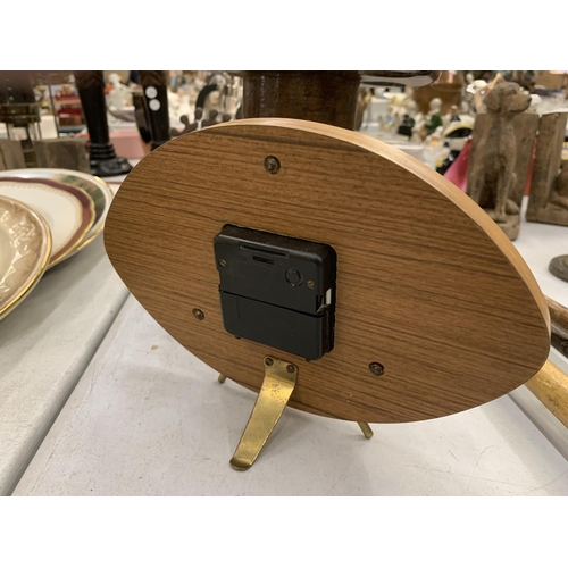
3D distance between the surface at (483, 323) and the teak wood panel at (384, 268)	52 mm.
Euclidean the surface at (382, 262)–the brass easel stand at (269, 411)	105 mm.
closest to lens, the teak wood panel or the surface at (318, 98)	The teak wood panel.
